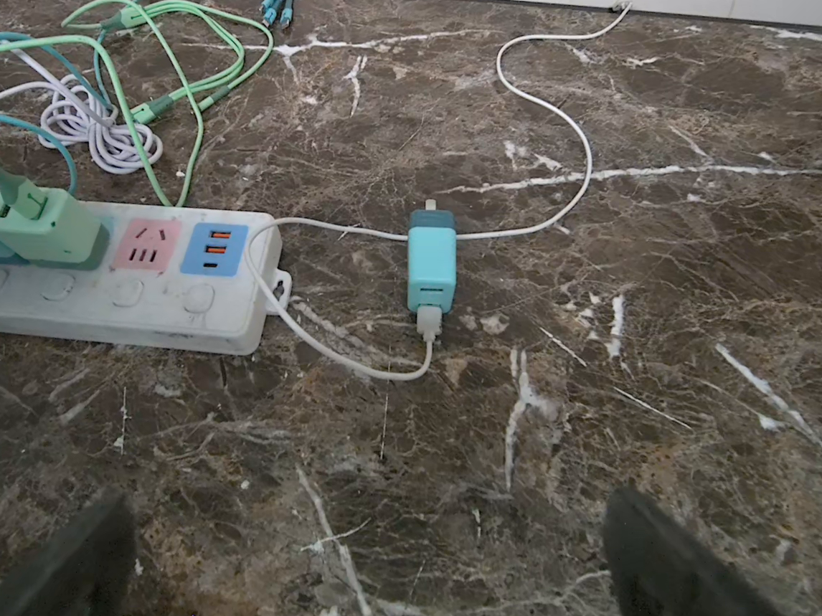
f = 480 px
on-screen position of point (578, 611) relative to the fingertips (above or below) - below
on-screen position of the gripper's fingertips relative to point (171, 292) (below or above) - below
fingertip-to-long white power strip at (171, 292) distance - 210 millimeters
